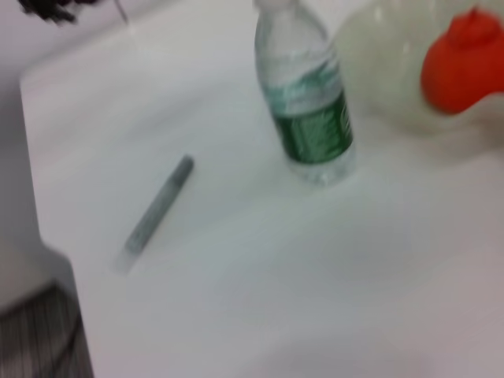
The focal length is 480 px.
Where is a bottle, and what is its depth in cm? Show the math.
Position in the image: (296, 62)
Endpoints: (265, 97), (341, 82)
Apparent size = √((341 - 265)² + (97 - 82)²) = 77 px
Actual size ≈ 5.4 cm
Depth = focal length × actual size / apparent size = 480 × 5.4 / 77 = 33.7 cm
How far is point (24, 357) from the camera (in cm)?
139.4
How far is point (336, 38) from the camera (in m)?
0.44
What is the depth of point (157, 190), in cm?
45.5
